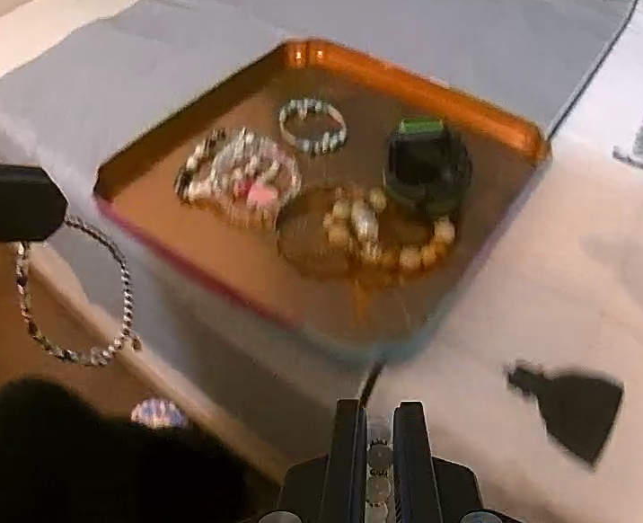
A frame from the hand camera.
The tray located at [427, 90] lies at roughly 17 inches from the camera.
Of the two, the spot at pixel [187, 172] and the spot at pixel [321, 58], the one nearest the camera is the spot at pixel [187, 172].
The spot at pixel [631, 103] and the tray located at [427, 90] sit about 8 inches from each other.
